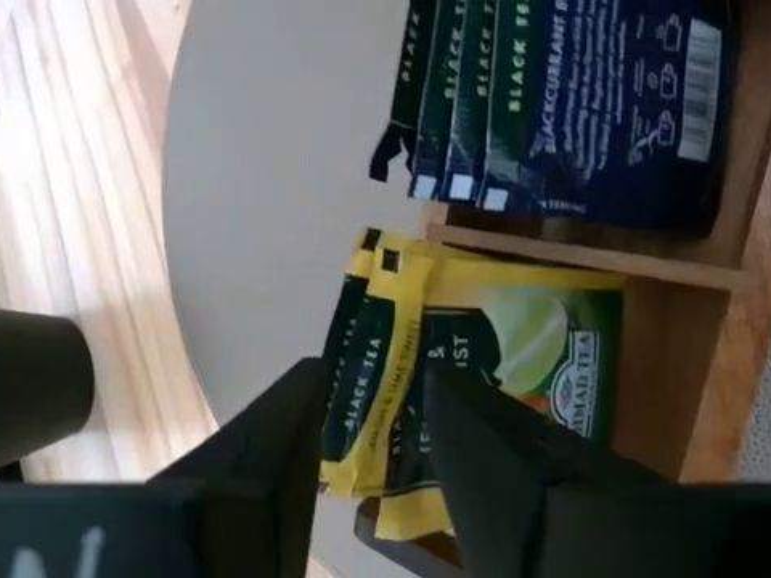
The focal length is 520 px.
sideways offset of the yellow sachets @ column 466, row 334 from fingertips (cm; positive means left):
-2.2
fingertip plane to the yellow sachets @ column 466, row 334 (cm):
1.4
